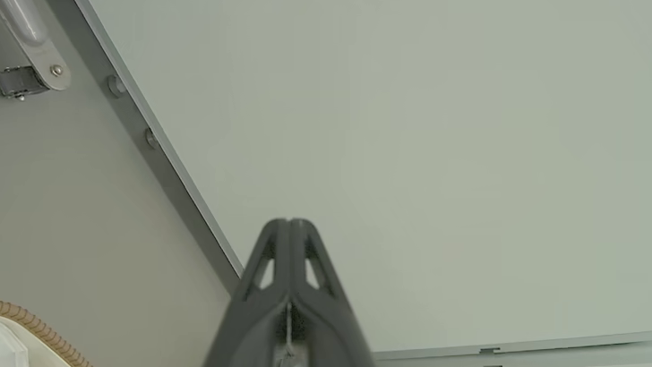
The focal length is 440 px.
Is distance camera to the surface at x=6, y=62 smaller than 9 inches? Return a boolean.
false

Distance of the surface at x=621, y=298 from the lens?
28.6 inches

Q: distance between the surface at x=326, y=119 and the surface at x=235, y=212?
9.3 inches

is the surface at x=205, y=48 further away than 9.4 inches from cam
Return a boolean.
true

